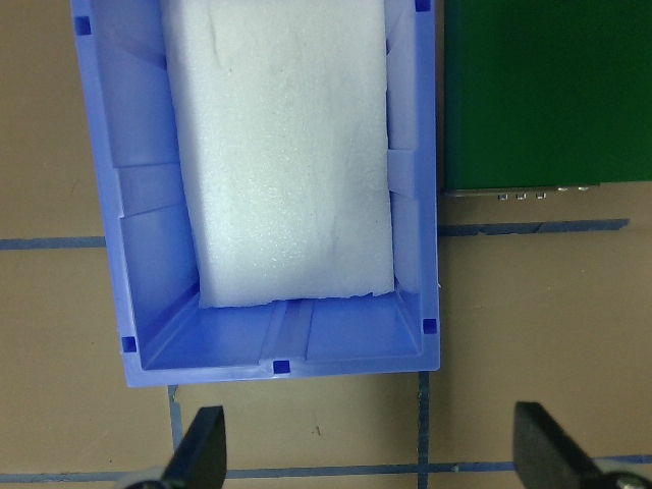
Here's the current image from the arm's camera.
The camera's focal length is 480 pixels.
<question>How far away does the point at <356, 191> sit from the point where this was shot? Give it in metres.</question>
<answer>0.392</answer>
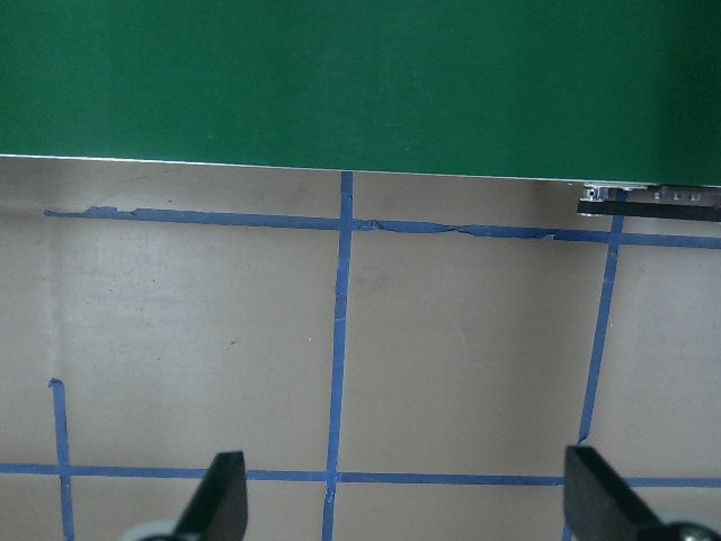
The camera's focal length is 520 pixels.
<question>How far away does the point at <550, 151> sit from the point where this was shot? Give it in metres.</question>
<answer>0.370</answer>
